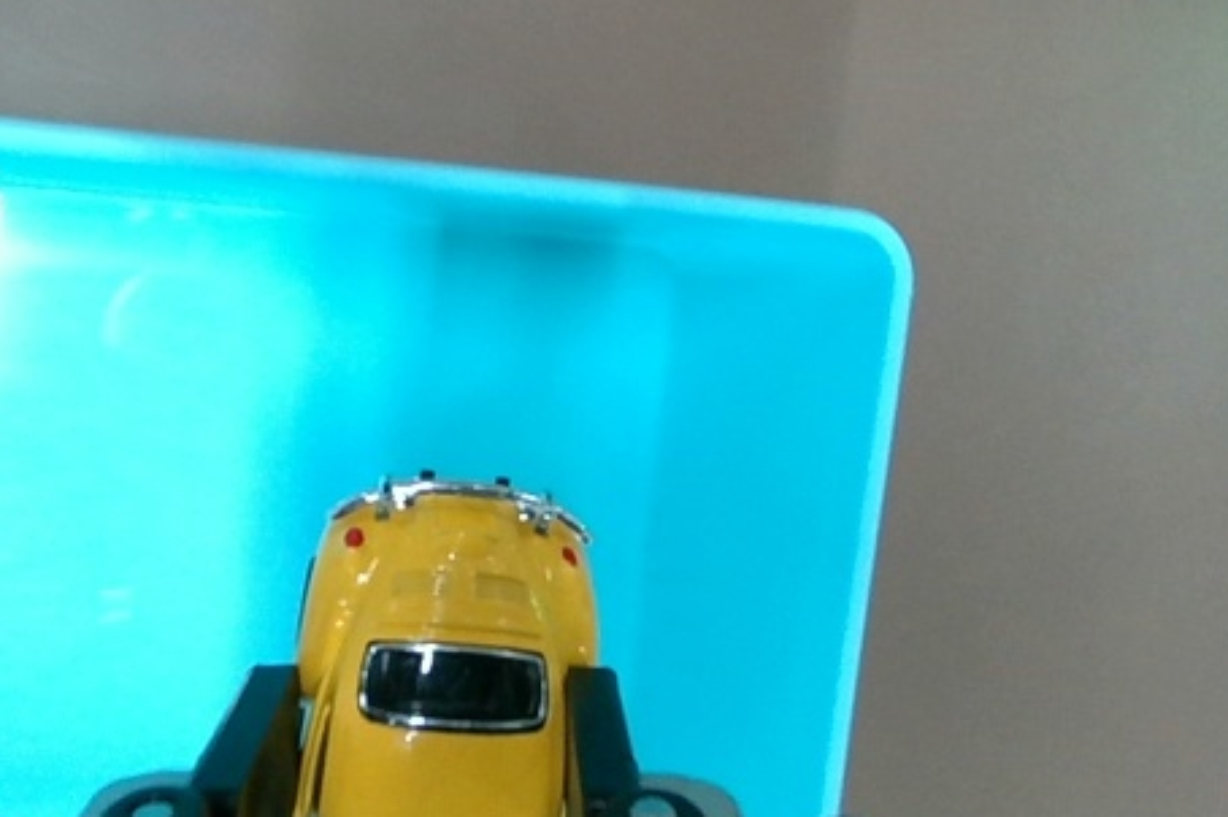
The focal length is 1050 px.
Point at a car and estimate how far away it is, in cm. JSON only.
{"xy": [447, 615], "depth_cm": 14.0}
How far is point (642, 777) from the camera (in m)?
0.131
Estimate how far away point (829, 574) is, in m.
0.230
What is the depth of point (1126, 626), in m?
0.365
